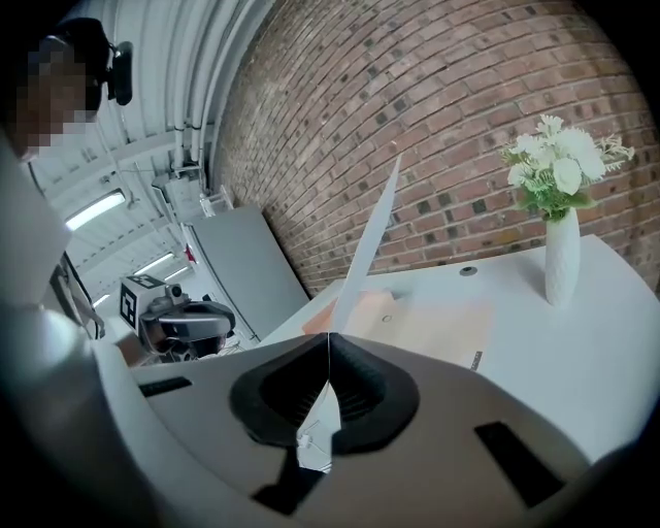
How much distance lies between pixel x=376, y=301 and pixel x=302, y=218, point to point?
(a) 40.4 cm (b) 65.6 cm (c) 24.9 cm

b

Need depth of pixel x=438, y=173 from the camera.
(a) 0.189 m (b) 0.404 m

b

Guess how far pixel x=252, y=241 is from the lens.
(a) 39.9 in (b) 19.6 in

a

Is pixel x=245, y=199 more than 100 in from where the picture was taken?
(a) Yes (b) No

b

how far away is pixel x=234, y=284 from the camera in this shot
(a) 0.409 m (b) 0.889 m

b

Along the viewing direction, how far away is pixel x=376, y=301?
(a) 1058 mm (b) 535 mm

b

